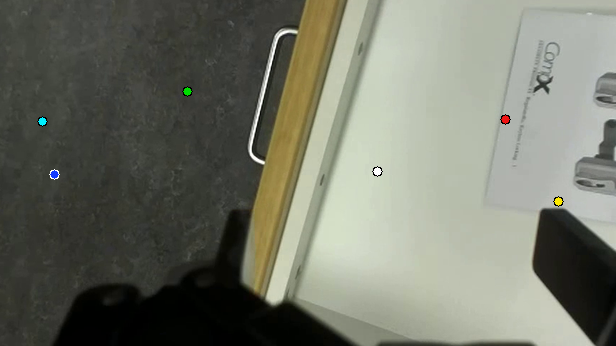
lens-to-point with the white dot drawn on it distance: 40 centimetres
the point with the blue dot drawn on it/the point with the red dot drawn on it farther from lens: The point with the blue dot drawn on it
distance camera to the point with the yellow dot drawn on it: 38 centimetres
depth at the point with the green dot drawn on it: 121 centimetres
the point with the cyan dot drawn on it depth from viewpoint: 131 centimetres
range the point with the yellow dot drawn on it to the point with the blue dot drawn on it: 128 centimetres
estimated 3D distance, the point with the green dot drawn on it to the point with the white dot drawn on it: 90 centimetres
